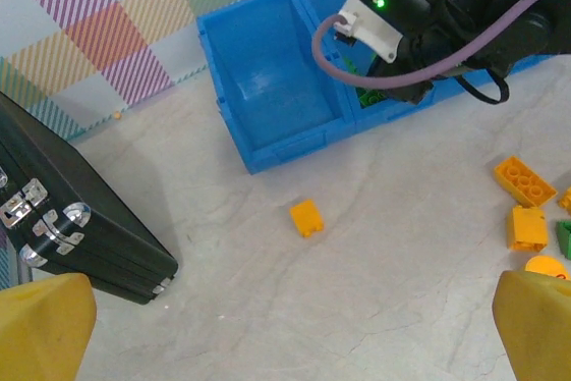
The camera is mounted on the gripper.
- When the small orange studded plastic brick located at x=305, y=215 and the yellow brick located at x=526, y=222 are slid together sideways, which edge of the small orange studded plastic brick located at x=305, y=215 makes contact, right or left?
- right
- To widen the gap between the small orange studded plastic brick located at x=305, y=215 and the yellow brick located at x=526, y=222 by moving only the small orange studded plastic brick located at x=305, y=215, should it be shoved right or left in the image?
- left
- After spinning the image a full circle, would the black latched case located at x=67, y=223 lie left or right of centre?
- left
